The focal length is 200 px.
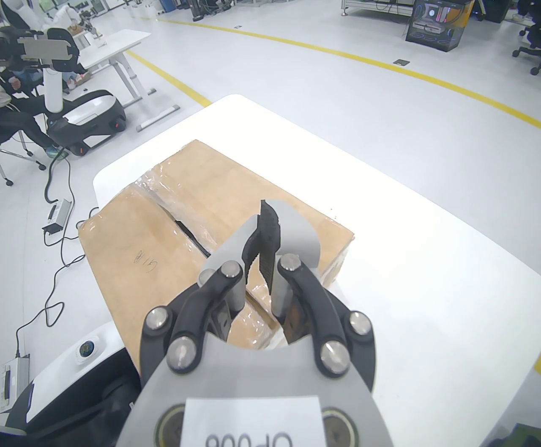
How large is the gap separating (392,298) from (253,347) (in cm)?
25.8

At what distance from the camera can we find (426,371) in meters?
0.254

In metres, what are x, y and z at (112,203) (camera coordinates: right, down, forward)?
(-0.228, -0.022, 0.310)

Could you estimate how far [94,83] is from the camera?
116.41 inches

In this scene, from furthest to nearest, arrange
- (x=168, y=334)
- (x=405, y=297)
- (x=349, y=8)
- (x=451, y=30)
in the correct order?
(x=349, y=8) → (x=451, y=30) → (x=405, y=297) → (x=168, y=334)

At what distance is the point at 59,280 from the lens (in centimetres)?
120.7

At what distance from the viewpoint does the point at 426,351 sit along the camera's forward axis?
0.265 m

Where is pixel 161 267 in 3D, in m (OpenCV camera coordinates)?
(-0.115, 0.057, 0.235)

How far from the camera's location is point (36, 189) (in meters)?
1.814

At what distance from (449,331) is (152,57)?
171.90 inches

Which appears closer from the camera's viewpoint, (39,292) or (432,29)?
(39,292)

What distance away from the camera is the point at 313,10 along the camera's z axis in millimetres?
3041

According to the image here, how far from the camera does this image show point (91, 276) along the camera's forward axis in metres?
1.181

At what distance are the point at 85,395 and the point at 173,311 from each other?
35.23 inches

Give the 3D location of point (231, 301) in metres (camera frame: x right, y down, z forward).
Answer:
(-0.012, 0.033, 0.081)

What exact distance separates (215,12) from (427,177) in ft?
17.029

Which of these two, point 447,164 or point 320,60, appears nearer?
point 447,164

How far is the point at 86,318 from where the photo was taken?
1.048m

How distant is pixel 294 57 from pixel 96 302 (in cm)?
281.9

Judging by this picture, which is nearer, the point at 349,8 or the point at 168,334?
the point at 168,334

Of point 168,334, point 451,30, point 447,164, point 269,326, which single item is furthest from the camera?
point 451,30

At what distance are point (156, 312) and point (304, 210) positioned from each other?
7.49 inches

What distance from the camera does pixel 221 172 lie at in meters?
0.300
